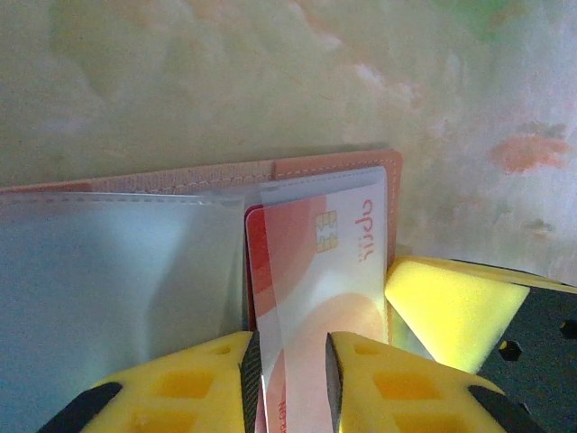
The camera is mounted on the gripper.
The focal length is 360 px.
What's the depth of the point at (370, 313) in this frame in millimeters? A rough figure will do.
133
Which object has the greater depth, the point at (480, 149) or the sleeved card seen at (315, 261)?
point at (480, 149)
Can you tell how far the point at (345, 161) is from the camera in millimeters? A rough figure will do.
117
